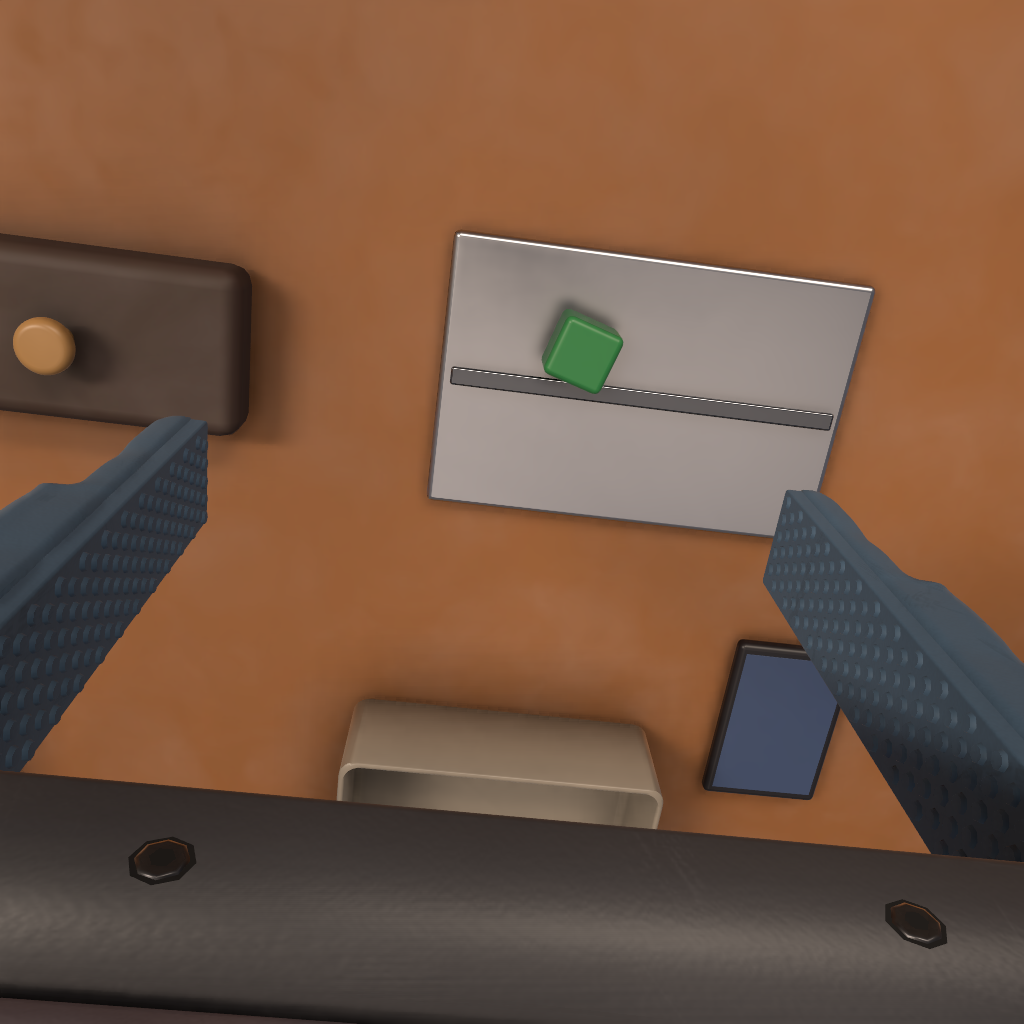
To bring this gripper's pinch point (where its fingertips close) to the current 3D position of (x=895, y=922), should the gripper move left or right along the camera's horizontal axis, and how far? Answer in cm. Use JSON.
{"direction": "right", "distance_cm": 3.4}

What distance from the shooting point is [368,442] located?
1.353 feet

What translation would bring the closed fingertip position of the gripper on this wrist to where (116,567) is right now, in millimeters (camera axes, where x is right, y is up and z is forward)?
(-62, -11, -57)

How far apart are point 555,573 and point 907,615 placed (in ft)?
0.952

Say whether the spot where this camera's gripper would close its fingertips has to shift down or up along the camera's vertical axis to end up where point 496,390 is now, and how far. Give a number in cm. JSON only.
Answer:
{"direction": "up", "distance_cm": 5.1}

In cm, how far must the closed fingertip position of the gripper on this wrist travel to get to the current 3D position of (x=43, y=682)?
10.4

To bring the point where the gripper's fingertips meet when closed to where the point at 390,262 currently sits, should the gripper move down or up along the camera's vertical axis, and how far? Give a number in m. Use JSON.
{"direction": "up", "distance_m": 0.103}

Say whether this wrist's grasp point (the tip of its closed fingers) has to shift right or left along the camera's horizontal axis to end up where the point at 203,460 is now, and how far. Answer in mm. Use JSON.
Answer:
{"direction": "left", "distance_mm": 63}

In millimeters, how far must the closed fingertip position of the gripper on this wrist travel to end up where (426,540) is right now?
227

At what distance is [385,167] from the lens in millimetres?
369

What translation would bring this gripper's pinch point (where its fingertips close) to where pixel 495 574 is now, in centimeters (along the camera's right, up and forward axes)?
(-0.4, -3.2, 23.1)

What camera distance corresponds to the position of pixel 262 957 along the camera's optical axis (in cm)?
6.2

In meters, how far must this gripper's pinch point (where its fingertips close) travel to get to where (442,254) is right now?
0.205

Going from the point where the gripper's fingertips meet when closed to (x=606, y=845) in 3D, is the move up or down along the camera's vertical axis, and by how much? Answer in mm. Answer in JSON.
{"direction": "down", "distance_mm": 29}

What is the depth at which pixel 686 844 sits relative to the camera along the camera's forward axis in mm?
78

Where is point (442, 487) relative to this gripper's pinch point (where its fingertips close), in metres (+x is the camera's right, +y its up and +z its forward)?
(-0.028, 0.009, 0.207)

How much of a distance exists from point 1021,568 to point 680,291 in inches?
8.73

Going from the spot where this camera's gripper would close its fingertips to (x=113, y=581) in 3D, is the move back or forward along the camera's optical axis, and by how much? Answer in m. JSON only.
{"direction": "back", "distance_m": 0.058}

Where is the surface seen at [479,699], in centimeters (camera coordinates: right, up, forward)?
(-1.6, -9.5, 46.5)

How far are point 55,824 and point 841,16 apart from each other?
0.390 m
